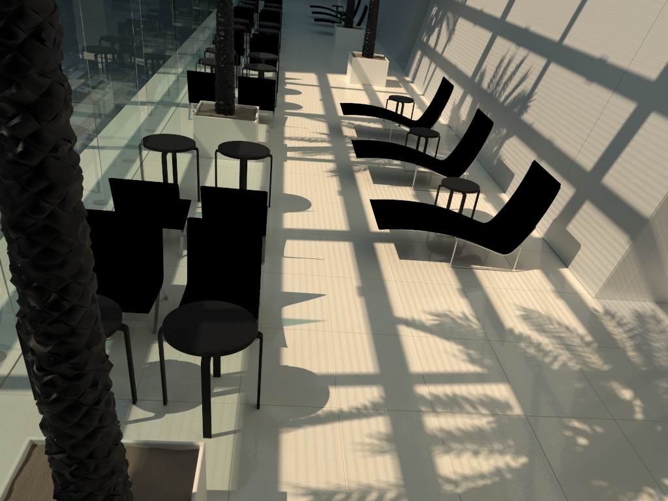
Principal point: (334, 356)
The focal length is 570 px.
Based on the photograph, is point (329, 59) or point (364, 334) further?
point (329, 59)

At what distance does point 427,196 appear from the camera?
29.8 feet

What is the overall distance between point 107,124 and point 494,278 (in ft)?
16.0

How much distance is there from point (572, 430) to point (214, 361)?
3.08 m

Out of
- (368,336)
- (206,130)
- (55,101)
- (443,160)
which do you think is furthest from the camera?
(443,160)

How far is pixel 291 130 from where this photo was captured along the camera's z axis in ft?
36.9

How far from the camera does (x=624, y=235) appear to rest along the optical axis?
259 inches

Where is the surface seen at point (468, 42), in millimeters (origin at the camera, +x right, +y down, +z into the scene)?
(3070, -7197, 13025)

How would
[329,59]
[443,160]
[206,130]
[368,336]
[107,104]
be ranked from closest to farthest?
1. [368,336]
2. [107,104]
3. [206,130]
4. [443,160]
5. [329,59]

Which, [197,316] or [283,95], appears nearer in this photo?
[197,316]

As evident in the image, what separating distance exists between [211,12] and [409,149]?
7034mm

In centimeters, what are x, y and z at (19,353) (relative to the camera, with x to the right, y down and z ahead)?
(-264, -3, 477)

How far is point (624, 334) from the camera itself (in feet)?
20.5

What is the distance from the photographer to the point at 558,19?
30.3ft

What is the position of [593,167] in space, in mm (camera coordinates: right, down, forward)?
(3396, -2460, 7429)

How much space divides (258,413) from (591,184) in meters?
5.56

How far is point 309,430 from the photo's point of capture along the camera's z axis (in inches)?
176

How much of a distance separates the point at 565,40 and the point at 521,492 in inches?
310

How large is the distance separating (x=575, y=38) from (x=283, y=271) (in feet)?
20.0

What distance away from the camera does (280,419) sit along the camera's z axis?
4.54m

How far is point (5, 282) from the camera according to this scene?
4.46 metres

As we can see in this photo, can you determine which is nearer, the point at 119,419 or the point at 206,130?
the point at 119,419

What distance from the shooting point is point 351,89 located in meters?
15.0
